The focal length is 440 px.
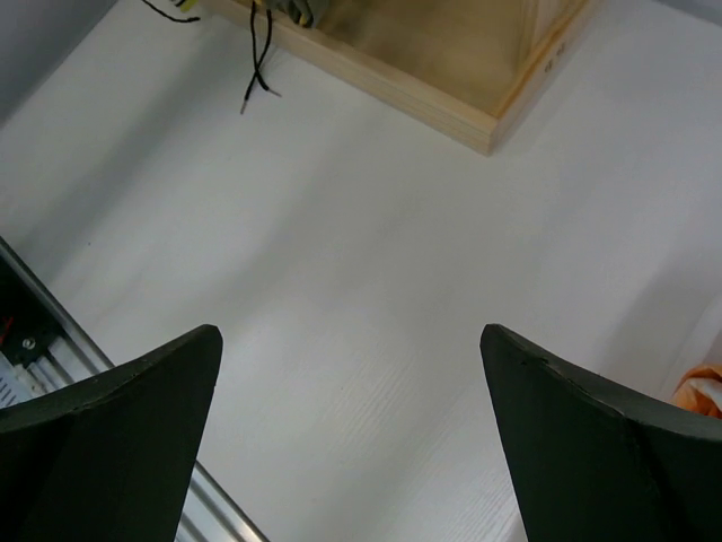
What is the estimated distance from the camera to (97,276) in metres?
0.546

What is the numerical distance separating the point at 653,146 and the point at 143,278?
0.583 metres

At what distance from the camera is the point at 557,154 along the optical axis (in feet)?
1.523

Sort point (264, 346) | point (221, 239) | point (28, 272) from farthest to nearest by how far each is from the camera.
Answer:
point (28, 272)
point (221, 239)
point (264, 346)

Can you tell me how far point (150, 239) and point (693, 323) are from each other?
587 millimetres

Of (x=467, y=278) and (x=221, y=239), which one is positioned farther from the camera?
(x=221, y=239)

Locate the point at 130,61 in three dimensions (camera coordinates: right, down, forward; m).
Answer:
(-0.333, -0.308, 0.632)

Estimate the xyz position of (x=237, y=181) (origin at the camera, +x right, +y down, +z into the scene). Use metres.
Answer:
(-0.151, -0.114, 0.538)

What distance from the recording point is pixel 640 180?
440mm

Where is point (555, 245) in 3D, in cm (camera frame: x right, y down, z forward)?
(19.5, -2.9, 44.0)

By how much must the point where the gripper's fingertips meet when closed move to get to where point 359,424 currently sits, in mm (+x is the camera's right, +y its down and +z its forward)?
(2, 127, 286)

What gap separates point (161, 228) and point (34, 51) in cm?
40.5

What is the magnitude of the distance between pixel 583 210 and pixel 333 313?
0.276 metres

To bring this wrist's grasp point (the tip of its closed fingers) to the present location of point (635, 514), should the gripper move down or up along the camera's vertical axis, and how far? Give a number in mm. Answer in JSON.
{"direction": "down", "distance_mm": 18}

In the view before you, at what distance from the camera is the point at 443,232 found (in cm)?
46.8

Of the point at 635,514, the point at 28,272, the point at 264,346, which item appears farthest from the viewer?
the point at 28,272

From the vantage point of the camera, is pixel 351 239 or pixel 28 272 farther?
pixel 28 272

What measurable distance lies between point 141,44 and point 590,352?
2.324 ft

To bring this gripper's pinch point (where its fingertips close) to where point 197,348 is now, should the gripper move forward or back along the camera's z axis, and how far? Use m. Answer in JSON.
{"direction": "back", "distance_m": 0.021}

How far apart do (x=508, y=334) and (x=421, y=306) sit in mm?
323

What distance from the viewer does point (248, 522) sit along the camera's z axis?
1.420 feet

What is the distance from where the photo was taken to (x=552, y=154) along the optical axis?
46.5cm

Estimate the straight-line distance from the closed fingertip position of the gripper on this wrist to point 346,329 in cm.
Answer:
31.6

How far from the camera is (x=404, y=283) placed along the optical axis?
0.462 m

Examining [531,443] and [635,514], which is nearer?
[635,514]

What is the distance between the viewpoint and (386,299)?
0.462m

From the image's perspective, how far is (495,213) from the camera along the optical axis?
46.1 centimetres
